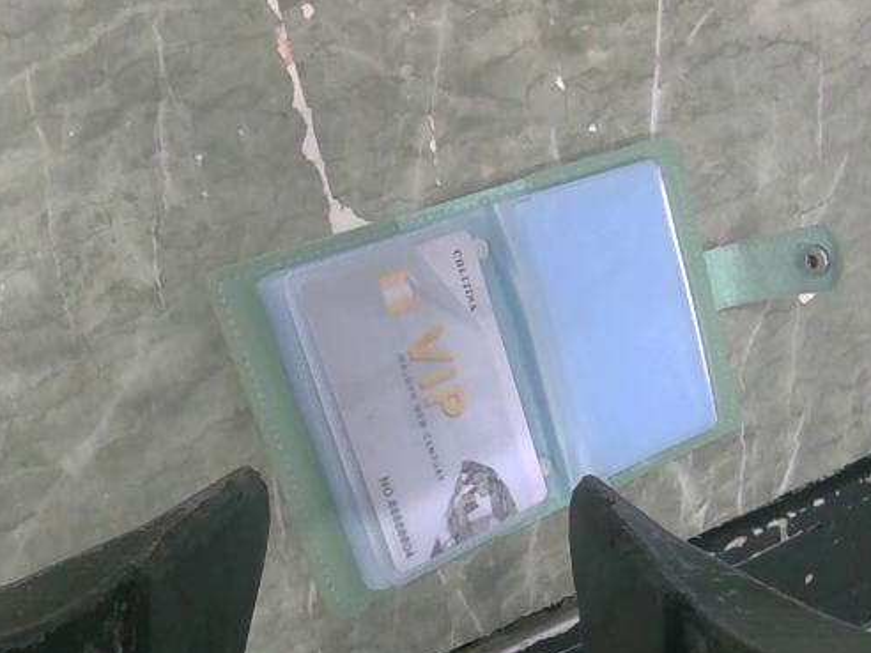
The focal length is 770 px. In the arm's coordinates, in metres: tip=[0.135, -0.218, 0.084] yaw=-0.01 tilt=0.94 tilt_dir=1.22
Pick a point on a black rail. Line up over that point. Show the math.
Black rail: at (850, 499)
Spot straight below the gripper: (325, 455)
Offset right in the picture: about 0.216 m
Offset up in the picture: about -0.026 m
Picture right, in the arm's axes = (cos(yaw), sin(yaw)) = (cos(-0.01), sin(-0.01)) = (1.000, -0.010)
Picture up, in the arm's axes = (-sin(yaw), cos(yaw)) = (0.010, 1.000)
Move = offset right * picture right + offset up * picture up = 0.216 * (1.000, -0.010) + (-0.026) * (0.010, 1.000) = (0.216, -0.028) m
Target = tip + move = (0.135, -0.218) + (0.216, -0.028) = (0.351, -0.246) m
Distance to move = sqrt(0.216^2 + (-0.028)^2) = 0.218 m
Already lined up (within 0.02 m)? 0.218 >= 0.02, so no
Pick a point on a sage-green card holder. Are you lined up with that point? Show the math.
Sage-green card holder: at (480, 367)
Spot straight below the gripper: (325, 455)
Offset right in the picture: about 0.046 m
Offset up in the picture: about 0.024 m
Picture right, in the arm's axes = (cos(yaw), sin(yaw)) = (cos(-0.01), sin(-0.01)) = (1.000, -0.010)
Picture up, in the arm's axes = (-sin(yaw), cos(yaw)) = (0.010, 1.000)
Move = offset right * picture right + offset up * picture up = 0.046 * (1.000, -0.010) + 0.024 * (0.010, 1.000) = (0.046, 0.024) m
Target = tip + move = (0.135, -0.218) + (0.046, 0.024) = (0.181, -0.194) m
Distance to move = sqrt(0.046^2 + 0.024^2) = 0.052 m
Lined up (within 0.02 m)? 0.052 >= 0.02, so no
